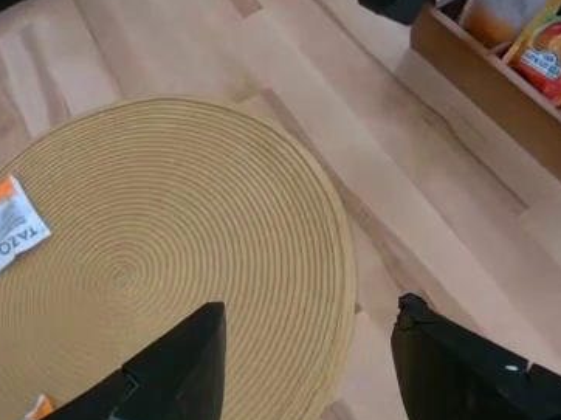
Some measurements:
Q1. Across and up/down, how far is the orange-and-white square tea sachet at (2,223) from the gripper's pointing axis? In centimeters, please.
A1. 24.4 cm left, 8.2 cm down

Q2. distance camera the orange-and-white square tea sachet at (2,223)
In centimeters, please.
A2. 43.5 cm

